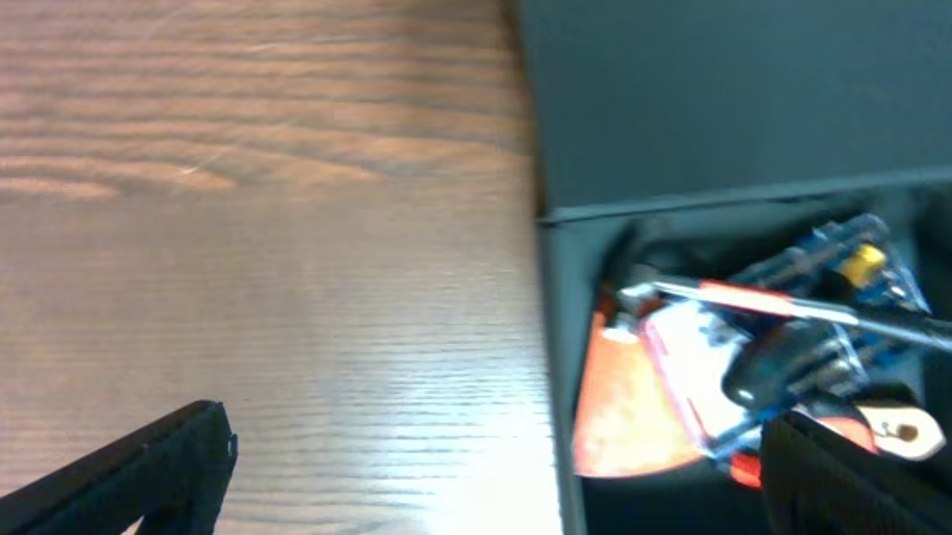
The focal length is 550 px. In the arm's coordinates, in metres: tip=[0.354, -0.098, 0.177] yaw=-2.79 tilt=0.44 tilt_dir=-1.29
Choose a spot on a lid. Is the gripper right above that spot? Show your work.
Lid: at (758, 69)
Going straight down, the gripper lands at: (484, 301)
Error right in the picture ≈ 0.112 m
Error up in the picture ≈ 0.106 m
Picture right, in the arm's axes = (cos(yaw), sin(yaw)) = (cos(-2.79), sin(-2.79)) = (-0.939, -0.344)
Picture up, in the arm's axes = (-sin(yaw), cos(yaw)) = (0.344, -0.939)
Move = error right × picture right + error up × picture up = 0.112 × (-0.939, -0.344) + 0.106 × (0.344, -0.939) = (-0.069, -0.138) m
New position = tip + move = (0.354, -0.098) + (-0.069, -0.138) = (0.285, -0.236) m
Length of the move = √((-0.069)² + (-0.138)²) = 0.154 m
Lined up (within 0.02 m)? 0.154 ≥ 0.02, so no
